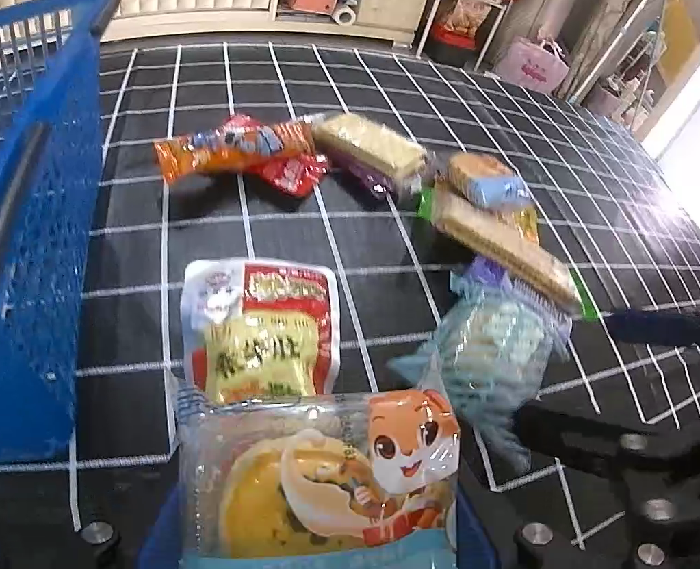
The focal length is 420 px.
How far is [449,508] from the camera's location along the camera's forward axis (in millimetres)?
90

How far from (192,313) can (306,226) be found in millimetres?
99

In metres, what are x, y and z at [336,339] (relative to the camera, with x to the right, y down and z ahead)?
(-0.007, 0.029, 0.217)

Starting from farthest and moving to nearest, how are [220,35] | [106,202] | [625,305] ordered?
[220,35]
[625,305]
[106,202]

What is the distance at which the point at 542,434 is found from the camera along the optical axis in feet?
0.351

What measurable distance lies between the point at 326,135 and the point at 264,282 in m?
0.143

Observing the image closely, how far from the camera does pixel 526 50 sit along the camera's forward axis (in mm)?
1482

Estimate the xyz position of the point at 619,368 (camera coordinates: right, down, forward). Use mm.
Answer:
(213, 58, 276)

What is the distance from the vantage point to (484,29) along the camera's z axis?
1.512m

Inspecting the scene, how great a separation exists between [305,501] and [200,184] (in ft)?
0.797

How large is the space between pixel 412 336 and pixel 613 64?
2.289 m

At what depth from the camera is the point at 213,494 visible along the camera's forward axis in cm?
8.3

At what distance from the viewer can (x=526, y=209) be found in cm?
31.1

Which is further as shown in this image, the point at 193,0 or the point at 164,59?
the point at 193,0

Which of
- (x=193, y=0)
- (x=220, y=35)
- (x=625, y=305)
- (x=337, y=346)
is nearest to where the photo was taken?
(x=337, y=346)

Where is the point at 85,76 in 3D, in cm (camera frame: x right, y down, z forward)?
(-12.9, -11.1, 16.3)

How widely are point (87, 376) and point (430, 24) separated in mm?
1789

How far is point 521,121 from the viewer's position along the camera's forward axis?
0.470m

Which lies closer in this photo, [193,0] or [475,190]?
[475,190]

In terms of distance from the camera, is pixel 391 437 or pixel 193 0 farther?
pixel 193 0

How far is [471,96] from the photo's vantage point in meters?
0.470

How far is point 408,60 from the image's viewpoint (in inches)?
19.35

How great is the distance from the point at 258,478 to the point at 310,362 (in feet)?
0.373
